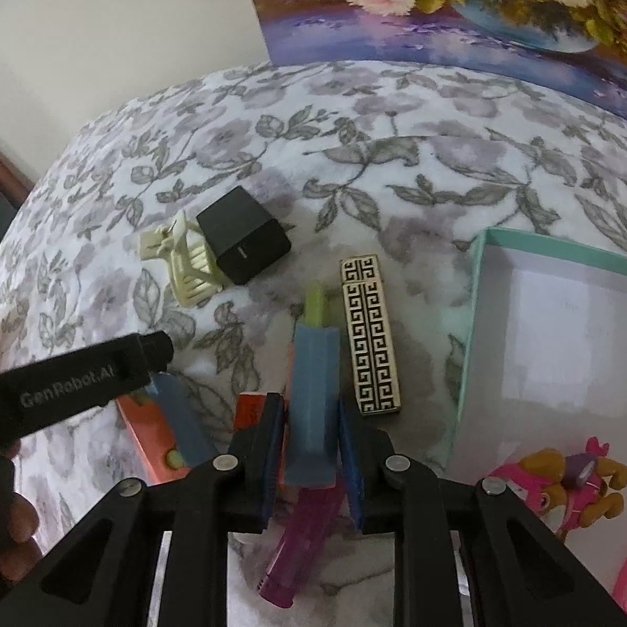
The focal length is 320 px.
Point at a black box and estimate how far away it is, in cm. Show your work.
Position in the image: (244, 237)
Opposite edges: (214, 253), (269, 214)
Size in pixels = √((269 − 214)² + (253 − 214)²) = 67 px
Real size ≈ 3.8 cm
Distance from the camera = focal length × real size ÷ size in pixels = 320 × 3.8 ÷ 67 = 18.1 cm
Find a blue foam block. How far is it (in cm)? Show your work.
Position in the image: (316, 377)
Opposite edges: (289, 404), (337, 407)
Size in pixels = √((337 − 289)² + (407 − 404)²) = 48 px
Real size ≈ 1.7 cm
Distance from the camera = focal length × real size ÷ size in pixels = 320 × 1.7 ÷ 48 = 11.3 cm
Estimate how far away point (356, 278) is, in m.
0.16
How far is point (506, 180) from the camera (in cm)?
17.3
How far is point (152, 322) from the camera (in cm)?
20.2
